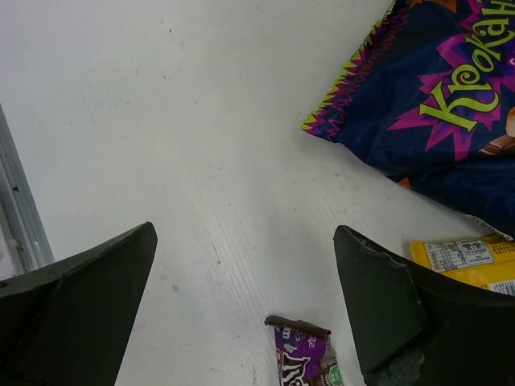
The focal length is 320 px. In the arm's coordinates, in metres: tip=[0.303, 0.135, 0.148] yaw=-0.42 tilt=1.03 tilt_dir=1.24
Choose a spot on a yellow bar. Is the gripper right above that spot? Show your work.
Yellow bar: at (467, 261)
Spot straight below the gripper: (271, 236)
Gap right in the image ~ 0.151 m
Gap up in the image ~ -0.018 m
Image right, in the arm's axes = (cos(yaw), sin(yaw)) = (cos(-0.42), sin(-0.42)) = (0.913, -0.408)
Image up, in the arm's axes = (-sin(yaw), cos(yaw)) = (0.408, 0.913)
Move = gap right * image right + gap up * image up = 0.151 * (0.913, -0.408) + (-0.018) * (0.408, 0.913) = (0.131, -0.078) m
Goal = tip + move = (0.303, 0.135) + (0.131, -0.078) = (0.434, 0.057) m
Distance to move = sqrt(0.131**2 + (-0.078)**2) = 0.152 m
Lined up (within 0.02 m)? 0.152 >= 0.02, so no
